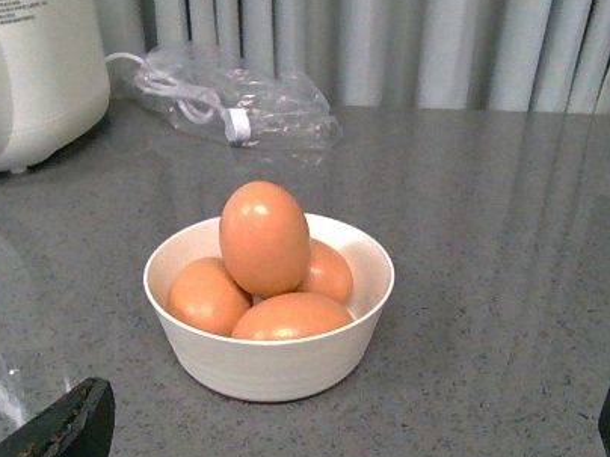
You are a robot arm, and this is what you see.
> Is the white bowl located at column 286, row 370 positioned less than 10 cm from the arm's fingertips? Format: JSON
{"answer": false}
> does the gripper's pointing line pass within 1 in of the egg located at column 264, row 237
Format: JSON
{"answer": false}
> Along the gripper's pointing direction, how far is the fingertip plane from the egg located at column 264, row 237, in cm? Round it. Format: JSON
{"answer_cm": 16}
